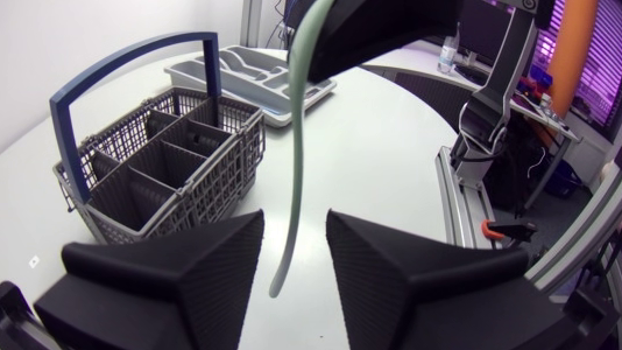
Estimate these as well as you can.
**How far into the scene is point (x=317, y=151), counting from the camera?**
46.8 centimeters

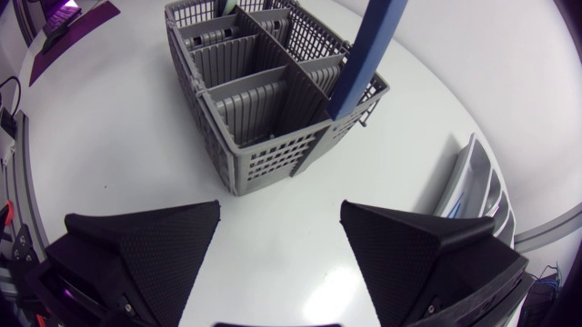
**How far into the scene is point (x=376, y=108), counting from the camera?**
31.9 centimeters

